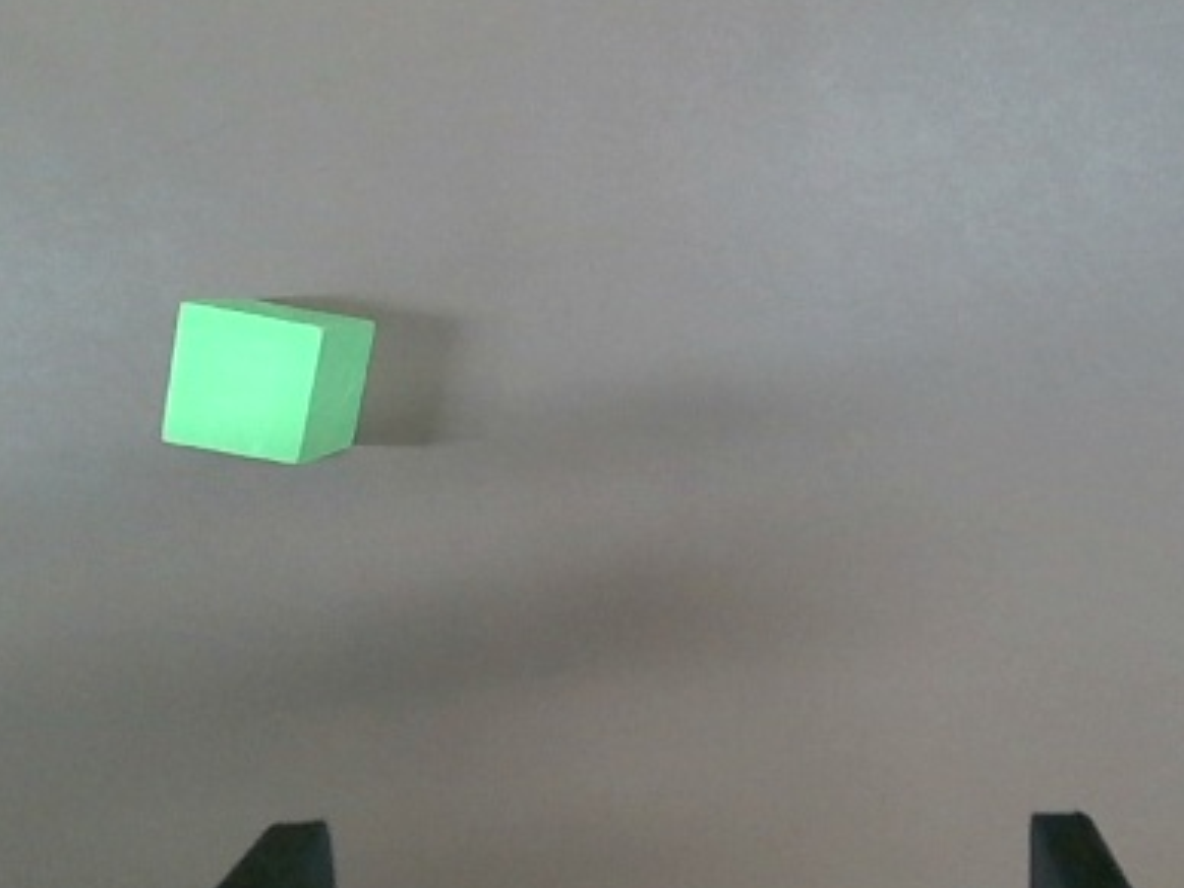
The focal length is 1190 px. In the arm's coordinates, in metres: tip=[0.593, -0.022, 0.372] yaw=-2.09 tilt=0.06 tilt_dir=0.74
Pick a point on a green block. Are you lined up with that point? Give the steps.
Green block: pixel (263, 382)
Where the gripper would land: (781, 452)
Gap right in the image ≈ -0.205 m
Gap up in the image ≈ 0.038 m
Image right, in the arm's axes = (cos(yaw), sin(yaw)) = (cos(-2.09), sin(-2.09)) = (-0.496, -0.868)
Image up, in the arm's axes = (-sin(yaw), cos(yaw)) = (0.868, -0.496)
Move = gap right × image right + gap up × image up = -0.205 × (-0.496, -0.868) + 0.038 × (0.868, -0.496) = (0.135, 0.159) m
New position = tip + move = (0.593, -0.022) + (0.135, 0.159) = (0.728, 0.137) m
Distance to move = √(0.135² + 0.159²) = 0.209 m
Lined up (within 0.02 m)? 0.209 ≥ 0.02, so no
